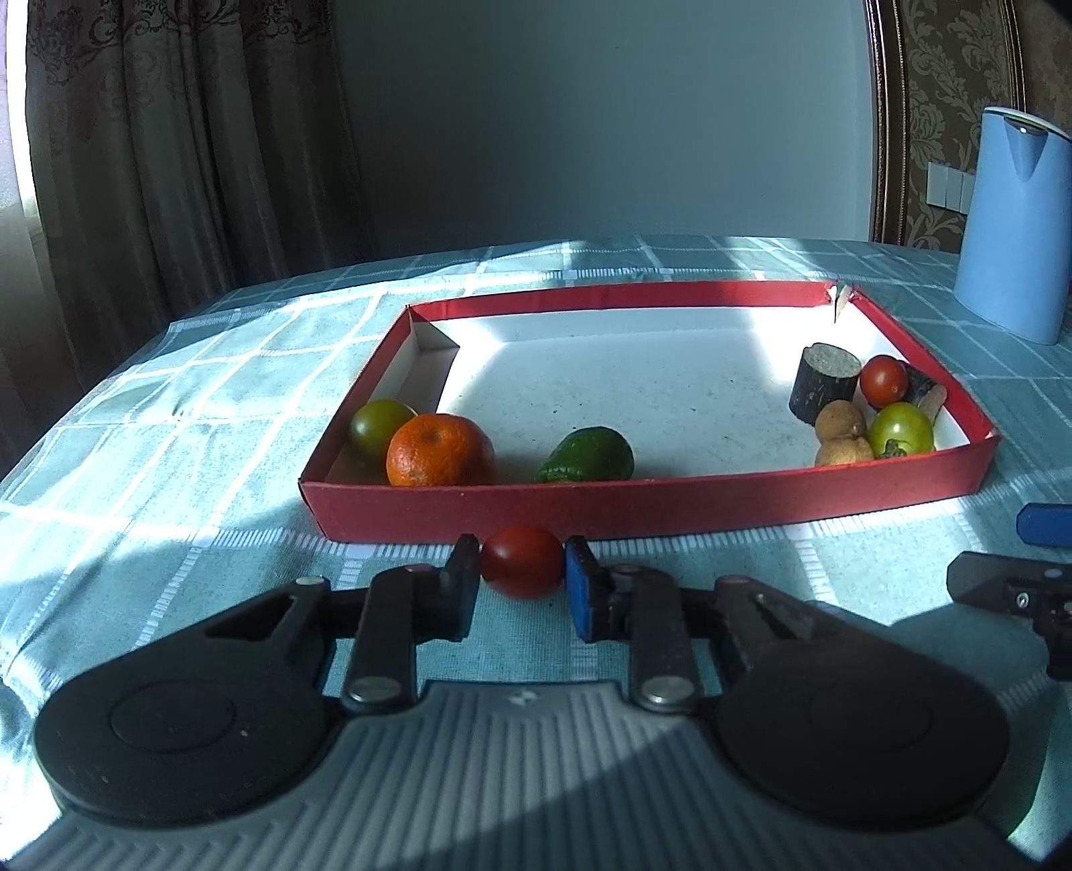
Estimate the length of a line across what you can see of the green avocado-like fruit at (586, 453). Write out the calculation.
Real size: about 3.2 cm
Edge pixels: (549, 455), (632, 452)
Size in pixels = sqrt((632 - 549)^2 + (455 - 452)^2) = 83 px
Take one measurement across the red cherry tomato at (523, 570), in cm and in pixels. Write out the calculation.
Real size: about 2.1 cm
Edge pixels: (523, 526), (523, 599)
Size in pixels = 599 - 526 = 73 px
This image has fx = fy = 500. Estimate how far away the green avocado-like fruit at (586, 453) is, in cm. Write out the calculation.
Distance = focal length * real size / size in pixels = 500 * 3.2 / 83 = 19.3 cm
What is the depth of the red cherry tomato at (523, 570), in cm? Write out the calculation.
Distance = focal length * real size / size in pixels = 500 * 2.1 / 73 = 14.4 cm
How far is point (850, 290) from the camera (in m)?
0.296
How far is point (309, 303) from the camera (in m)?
0.462
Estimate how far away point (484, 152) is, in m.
1.046
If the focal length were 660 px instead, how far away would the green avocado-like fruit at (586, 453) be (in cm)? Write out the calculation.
Distance = focal length * real size / size in pixels = 660 * 3.2 / 83 = 25.4 cm
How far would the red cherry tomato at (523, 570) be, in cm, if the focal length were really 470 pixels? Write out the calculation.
Distance = focal length * real size / size in pixels = 470 * 2.1 / 73 = 13.5 cm
